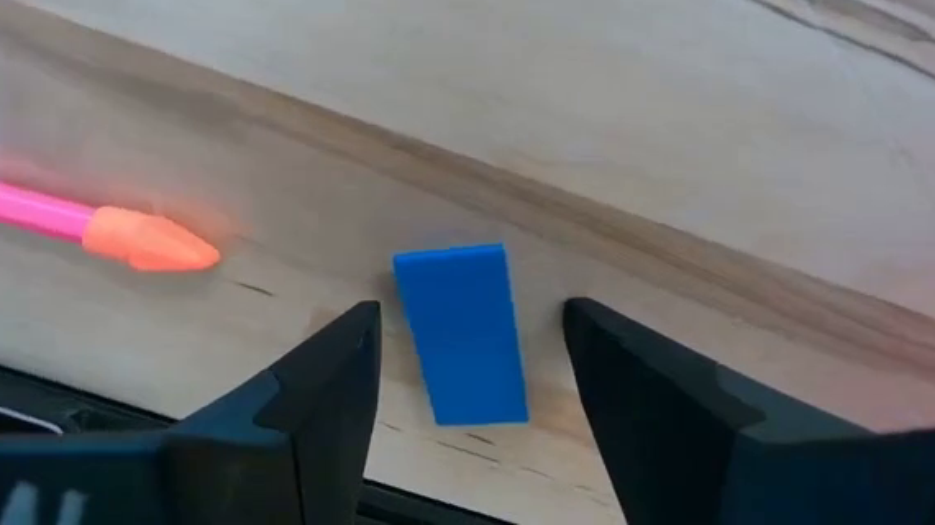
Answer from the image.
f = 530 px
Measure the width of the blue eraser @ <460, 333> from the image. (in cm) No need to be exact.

Looks like 2 centimetres.

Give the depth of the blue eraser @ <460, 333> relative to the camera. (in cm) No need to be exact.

Around 10 centimetres.

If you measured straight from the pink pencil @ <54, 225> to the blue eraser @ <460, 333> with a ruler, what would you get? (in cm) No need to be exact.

It's about 7 centimetres.

